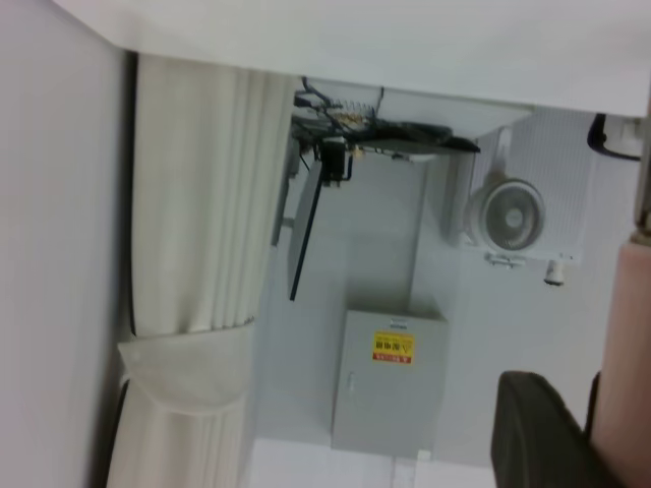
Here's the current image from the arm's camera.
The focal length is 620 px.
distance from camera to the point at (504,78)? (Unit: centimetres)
55.3cm

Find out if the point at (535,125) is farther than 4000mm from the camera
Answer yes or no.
No

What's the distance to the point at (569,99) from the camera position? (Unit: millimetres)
607mm

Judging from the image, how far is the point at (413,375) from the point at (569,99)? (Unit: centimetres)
237.2cm

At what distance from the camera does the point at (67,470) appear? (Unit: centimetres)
68.1cm

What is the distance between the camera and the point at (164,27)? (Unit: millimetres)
523mm

